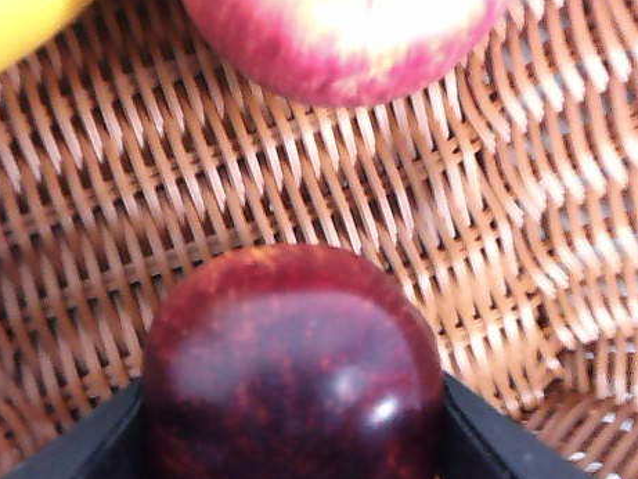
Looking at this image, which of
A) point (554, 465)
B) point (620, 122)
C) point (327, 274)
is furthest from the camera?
point (620, 122)

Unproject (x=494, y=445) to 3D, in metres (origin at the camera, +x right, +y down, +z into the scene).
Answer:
(0.025, 0.030, 0.092)

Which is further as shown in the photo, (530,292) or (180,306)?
(530,292)

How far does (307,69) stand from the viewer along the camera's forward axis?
11.0 cm

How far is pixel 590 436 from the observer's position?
0.159 meters

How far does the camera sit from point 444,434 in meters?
0.107

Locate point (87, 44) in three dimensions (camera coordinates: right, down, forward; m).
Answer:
(-0.058, -0.049, 0.157)

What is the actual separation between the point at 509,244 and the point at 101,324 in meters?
0.110

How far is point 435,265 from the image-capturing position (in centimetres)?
17.0

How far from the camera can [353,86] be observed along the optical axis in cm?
11.2

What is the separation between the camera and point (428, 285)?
170mm

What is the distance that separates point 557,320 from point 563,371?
0.014 meters

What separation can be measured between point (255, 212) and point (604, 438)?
102 mm

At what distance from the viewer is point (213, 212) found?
162 mm

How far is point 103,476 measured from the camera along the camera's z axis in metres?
0.092

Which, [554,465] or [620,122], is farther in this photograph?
[620,122]

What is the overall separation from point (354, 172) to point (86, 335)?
8.1cm

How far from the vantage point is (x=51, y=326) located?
0.514ft

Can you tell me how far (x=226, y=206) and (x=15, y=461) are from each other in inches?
3.10

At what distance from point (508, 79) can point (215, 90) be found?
7.4 cm

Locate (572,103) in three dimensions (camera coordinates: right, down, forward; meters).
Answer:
(0.058, -0.031, 0.147)

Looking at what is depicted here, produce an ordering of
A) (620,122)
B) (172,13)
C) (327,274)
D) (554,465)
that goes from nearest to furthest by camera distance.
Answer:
(554,465)
(327,274)
(620,122)
(172,13)

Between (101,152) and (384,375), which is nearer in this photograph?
(384,375)
